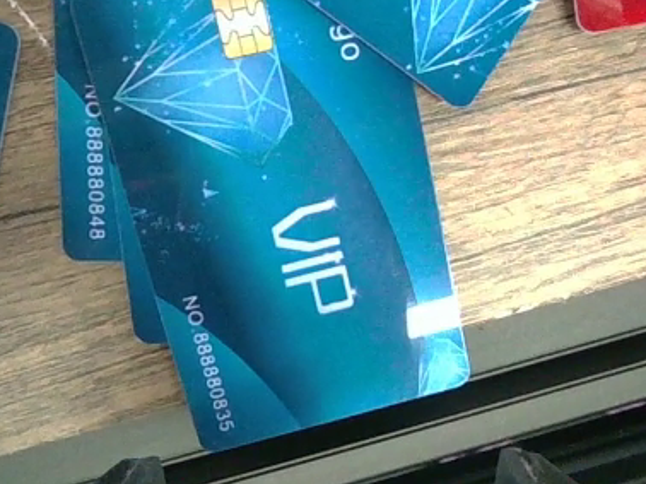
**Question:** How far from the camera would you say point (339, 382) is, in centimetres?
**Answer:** 12.8 centimetres, roughly.

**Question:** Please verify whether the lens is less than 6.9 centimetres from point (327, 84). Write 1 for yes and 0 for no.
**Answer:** 0

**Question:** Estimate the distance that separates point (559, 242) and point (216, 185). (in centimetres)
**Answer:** My estimate is 6.7 centimetres.

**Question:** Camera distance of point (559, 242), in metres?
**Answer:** That's 0.131 metres.

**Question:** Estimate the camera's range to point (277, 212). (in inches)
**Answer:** Somewhere near 4.7 inches.

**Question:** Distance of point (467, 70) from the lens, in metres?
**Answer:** Close to 0.120 metres.

